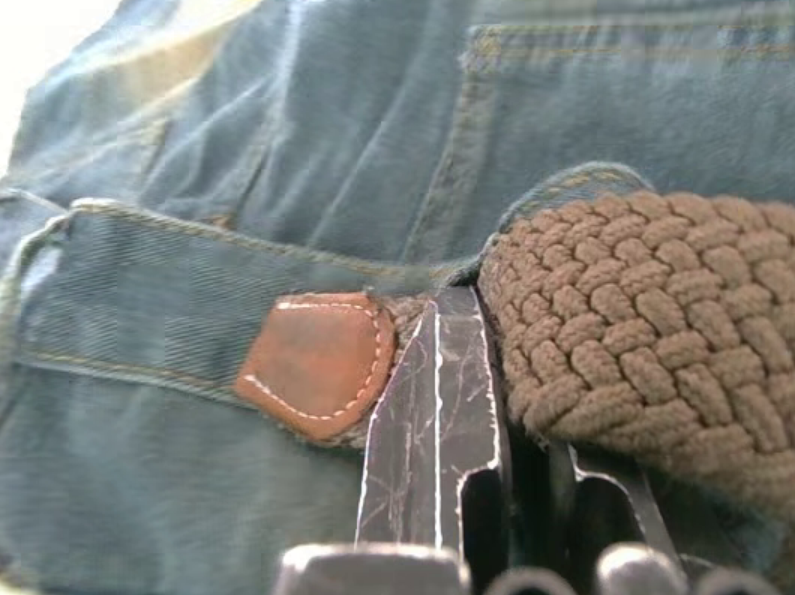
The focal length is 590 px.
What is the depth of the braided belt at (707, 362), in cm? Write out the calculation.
Actual size ≈ 3.2 cm
Endpoints: (702, 489), (714, 198)
Apparent size = √((714 - 702)² + (489 - 198)²) = 291 px
Depth = focal length × actual size / apparent size = 590 × 3.2 / 291 = 6.5 cm
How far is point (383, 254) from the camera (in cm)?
14.2
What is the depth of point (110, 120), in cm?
28.9
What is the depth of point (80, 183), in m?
0.258
